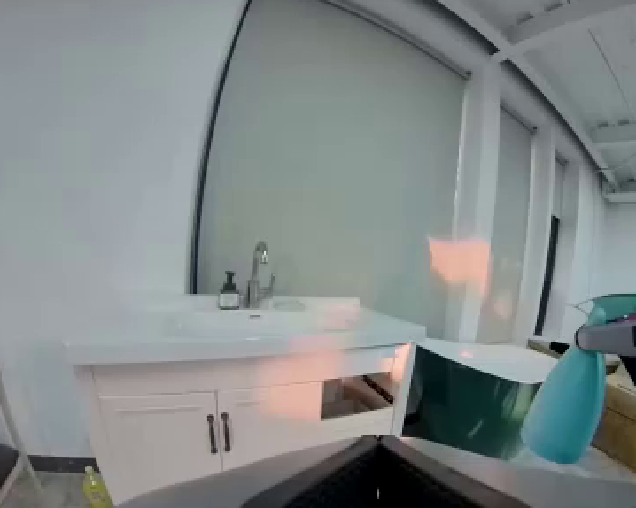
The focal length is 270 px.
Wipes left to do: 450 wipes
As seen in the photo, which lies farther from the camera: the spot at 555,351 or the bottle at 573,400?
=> the spot at 555,351
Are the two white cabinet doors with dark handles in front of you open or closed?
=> They are closed
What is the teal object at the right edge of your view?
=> A spray bottle
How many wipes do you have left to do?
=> 450 wipes
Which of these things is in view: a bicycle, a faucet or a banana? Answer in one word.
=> Faucet
